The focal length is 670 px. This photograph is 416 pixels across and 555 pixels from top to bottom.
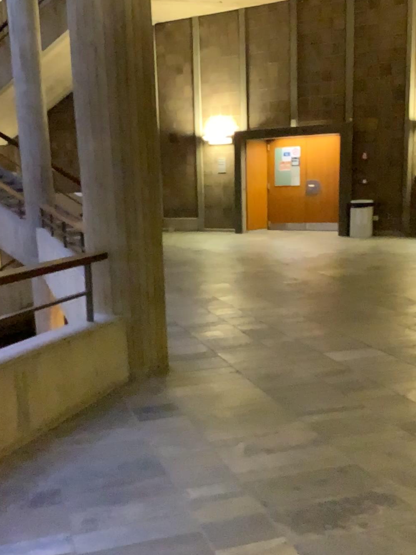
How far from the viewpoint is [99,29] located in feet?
13.9

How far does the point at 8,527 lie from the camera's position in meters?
2.66

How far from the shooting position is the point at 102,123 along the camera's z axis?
429 cm

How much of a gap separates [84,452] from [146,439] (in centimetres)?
34

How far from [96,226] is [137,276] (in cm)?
45

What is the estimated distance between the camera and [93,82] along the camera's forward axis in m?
4.27

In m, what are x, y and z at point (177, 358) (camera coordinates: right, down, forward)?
(-0.22, 0.60, 4.93)

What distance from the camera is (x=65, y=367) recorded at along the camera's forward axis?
395 cm

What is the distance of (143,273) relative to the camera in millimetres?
4612

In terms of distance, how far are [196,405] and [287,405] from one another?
1.79 ft

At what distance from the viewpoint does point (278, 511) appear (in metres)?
2.73

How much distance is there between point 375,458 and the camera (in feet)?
10.6

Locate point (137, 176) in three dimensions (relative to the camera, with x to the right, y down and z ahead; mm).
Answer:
(-473, -670, 4473)

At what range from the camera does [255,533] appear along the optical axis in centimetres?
257

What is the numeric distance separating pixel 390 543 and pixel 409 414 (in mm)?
1387

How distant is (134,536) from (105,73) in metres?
2.89

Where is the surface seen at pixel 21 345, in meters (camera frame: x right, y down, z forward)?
(-1.04, 0.38, 3.68)
